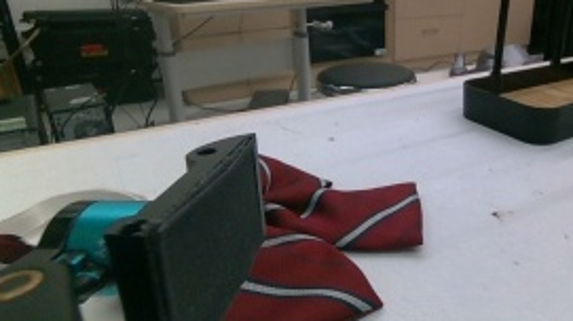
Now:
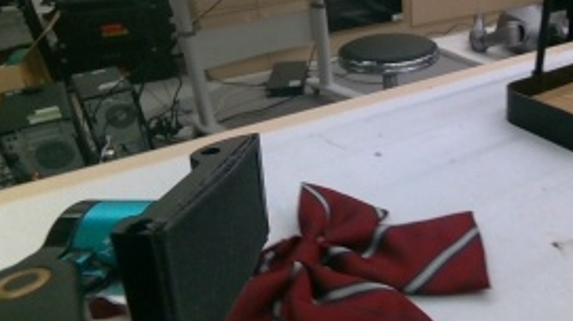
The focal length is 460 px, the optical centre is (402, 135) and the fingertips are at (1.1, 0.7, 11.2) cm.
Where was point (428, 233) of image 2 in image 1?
[365, 196]
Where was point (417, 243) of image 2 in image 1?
[353, 204]
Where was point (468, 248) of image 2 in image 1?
[404, 210]
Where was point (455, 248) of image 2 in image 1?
[391, 210]
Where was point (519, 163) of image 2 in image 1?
[469, 149]
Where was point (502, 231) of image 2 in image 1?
[443, 202]
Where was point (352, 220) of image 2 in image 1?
[293, 185]
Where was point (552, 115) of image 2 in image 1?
[506, 107]
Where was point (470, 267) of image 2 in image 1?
[404, 226]
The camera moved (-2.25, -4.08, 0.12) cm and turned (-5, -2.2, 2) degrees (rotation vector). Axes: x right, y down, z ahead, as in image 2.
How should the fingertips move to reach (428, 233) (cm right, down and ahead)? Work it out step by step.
Match in image 1: (365, 196)
Lens distortion: small
With the camera's turn undone = (365, 196) rotated by (5, 2.2, -2) degrees = (384, 156)
Disparity in y = 156 - 233 = -77 px
Pixels from centre = 156 - 135 = 21 px
Depth = (focal length · move down - pixels from centre · move ahead) / disparity = (460 · (-4.08) - 21 · 0.12) / (-77) = (-1876.8 - 2.52) / (-77) = -1879.32 / (-77) = 24.4 cm
Right of the camera = (x - centre x) · depth / focal length = (428 - 402) · 24.4 / 460 = 1.4 cm
Down from the camera = (y - centre y) · depth / focal length = (233 - 135) · 24.4 / 460 = 5.2 cm
From the fingertips = (right, down, depth) - fingertips = (1.4, 5.2, 24.4) - (1.1, 0.7, 11.2) = (0.3, 4.5, 13.2) cm
Between the fingers? no
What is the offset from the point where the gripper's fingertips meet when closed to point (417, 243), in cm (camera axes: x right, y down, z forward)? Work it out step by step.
Match in image 1: (353, 204)
Lens distortion: small
With the camera's turn undone = (353, 204) rotated by (5, 2.2, -2) degrees = (373, 165)
Disparity in y = 165 - 243 = -78 px
Pixels from centre = 165 - 135 = 30 px
Depth = (focal length · move down - pixels from centre · move ahead) / disparity = (460 · (-4.08) - 30 · 0.12) / (-78) = (-1876.8 - 3.6) / (-78) = -1880.4 / (-78) = 24.1 cm
Right of the camera = (x - centre x) · depth / focal length = (417 - 402) · 24.1 / 460 = 0.8 cm
Down from the camera = (y - centre y) · depth / focal length = (243 - 135) · 24.1 / 460 = 5.7 cm
From the fingertips = (right, down, depth) - fingertips = (0.8, 5.7, 24.1) - (1.1, 0.7, 11.2) = (-0.3, 5.0, 12.9) cm
Between the fingers? no
